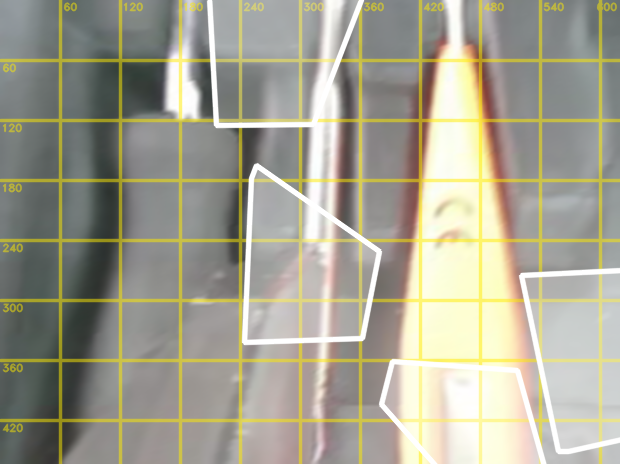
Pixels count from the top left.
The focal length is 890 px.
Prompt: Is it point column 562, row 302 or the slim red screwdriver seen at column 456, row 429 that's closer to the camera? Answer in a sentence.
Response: Point column 562, row 302 and the slim red screwdriver seen at column 456, row 429 differ in depth, and the closer of them is the slim red screwdriver seen at column 456, row 429.

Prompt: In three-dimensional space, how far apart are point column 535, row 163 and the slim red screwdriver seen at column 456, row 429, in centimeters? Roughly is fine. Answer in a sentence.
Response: Measured point to point, point column 535, row 163 and the slim red screwdriver seen at column 456, row 429 are 4 centimetres apart.

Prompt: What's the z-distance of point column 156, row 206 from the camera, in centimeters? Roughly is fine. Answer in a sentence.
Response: Measured from the camera, point column 156, row 206 is 13 centimetres away.

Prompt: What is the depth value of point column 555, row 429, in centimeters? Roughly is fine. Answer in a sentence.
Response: From the lens, point column 555, row 429 is about 12 centimetres away.

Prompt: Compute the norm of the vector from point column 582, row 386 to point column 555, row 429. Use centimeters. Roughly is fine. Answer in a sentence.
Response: Between point column 582, row 386 and point column 555, row 429, the distance is 2 centimetres.

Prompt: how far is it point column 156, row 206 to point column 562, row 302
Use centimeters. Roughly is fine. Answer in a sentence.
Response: In the real scene, point column 156, row 206 and point column 562, row 302 are separated by 7 centimetres, point to point.

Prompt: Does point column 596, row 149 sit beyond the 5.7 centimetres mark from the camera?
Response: yes

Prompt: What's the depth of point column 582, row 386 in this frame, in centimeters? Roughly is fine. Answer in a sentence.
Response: The range from the camera to point column 582, row 386 is 14 centimetres.

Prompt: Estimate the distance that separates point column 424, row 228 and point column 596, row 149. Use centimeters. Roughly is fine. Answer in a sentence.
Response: Point column 424, row 228 and point column 596, row 149 sit about 3 centimetres from each other.

